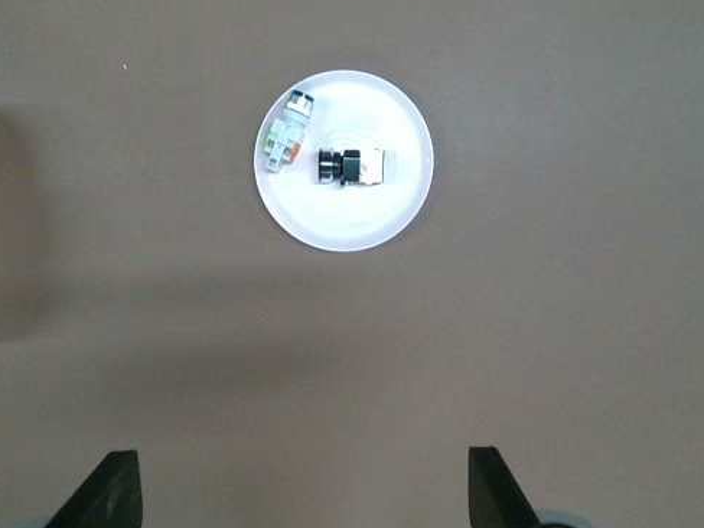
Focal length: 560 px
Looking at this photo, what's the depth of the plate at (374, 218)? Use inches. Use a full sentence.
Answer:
The z-distance from the camera to the plate at (374, 218) is 23.5 inches.
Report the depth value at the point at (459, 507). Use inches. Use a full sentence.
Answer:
From where the picture was taken, the point at (459, 507) is about 25.2 inches away.
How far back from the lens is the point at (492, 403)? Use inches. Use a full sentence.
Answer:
Along the camera's viewing axis, the point at (492, 403) is 24.5 inches out.
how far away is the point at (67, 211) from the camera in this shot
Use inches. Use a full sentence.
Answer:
The distance between the lens and the point at (67, 211) is 23.3 inches.
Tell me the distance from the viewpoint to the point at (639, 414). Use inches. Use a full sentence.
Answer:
From the lens, the point at (639, 414) is about 24.6 inches away.
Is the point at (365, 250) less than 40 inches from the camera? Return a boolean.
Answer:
true
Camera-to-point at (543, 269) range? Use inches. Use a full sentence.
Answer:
Seen from the camera, the point at (543, 269) lies at a depth of 23.8 inches.
